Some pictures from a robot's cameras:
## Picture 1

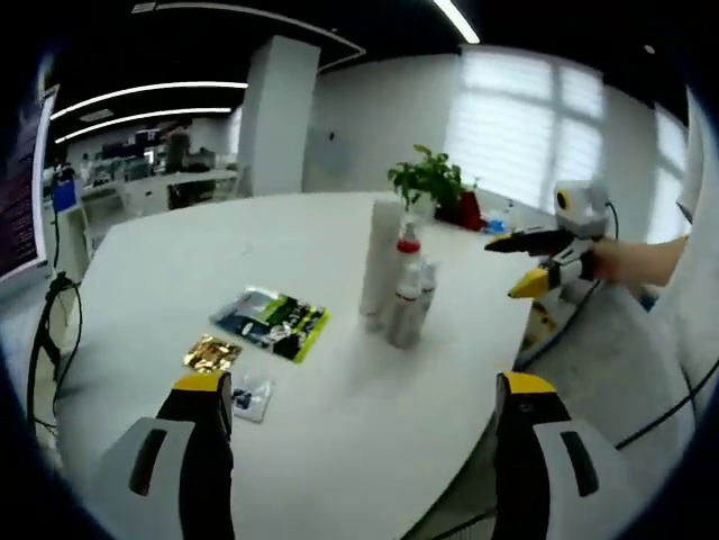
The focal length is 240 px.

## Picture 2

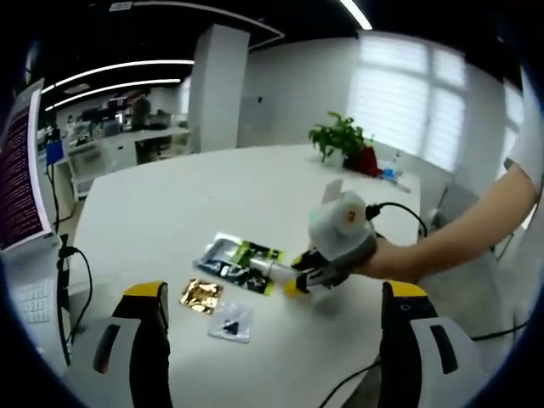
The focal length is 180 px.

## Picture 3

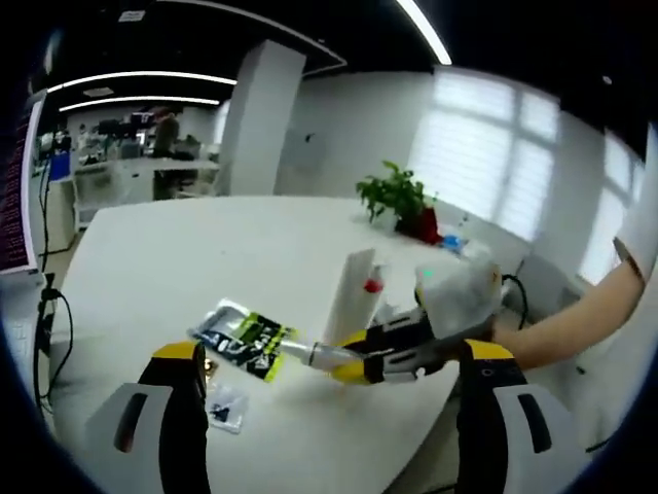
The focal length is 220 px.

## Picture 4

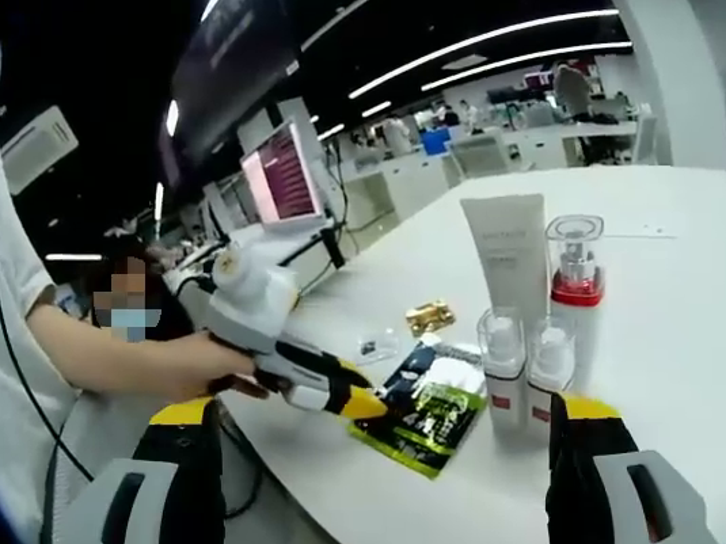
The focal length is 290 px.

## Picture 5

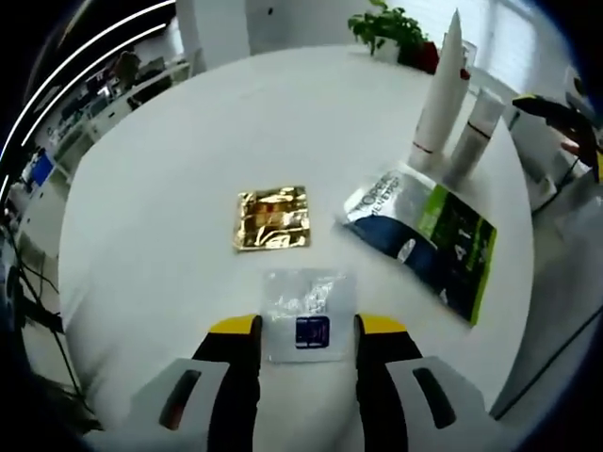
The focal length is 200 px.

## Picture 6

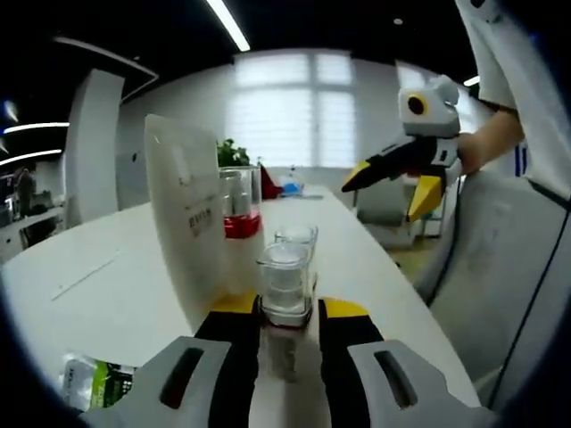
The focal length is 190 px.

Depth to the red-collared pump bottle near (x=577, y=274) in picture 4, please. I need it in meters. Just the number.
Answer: 0.14
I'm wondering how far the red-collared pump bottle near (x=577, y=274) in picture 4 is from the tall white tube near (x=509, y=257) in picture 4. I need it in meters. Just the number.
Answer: 0.05
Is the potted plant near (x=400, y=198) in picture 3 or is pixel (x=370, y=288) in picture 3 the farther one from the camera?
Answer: potted plant near (x=400, y=198) in picture 3
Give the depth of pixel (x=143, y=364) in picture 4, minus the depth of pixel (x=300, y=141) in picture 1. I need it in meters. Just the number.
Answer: -2.54
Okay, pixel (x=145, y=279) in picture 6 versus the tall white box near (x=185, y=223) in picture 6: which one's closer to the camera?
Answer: tall white box near (x=185, y=223) in picture 6
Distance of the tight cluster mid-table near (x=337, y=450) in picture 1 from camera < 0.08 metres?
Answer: no
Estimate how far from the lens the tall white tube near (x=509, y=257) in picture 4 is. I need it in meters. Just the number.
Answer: 0.18
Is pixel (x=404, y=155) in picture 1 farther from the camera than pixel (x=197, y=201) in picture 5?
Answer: yes
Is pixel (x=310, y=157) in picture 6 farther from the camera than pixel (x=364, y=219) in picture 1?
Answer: yes
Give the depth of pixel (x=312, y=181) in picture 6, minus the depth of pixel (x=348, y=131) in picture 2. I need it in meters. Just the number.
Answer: 1.40
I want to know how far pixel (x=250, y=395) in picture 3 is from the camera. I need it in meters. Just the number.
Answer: 0.23
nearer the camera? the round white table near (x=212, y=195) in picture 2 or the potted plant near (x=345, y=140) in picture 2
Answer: round white table
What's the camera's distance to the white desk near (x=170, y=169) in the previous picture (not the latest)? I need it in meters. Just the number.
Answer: 0.22
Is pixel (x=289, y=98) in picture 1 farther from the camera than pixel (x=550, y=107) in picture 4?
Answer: no
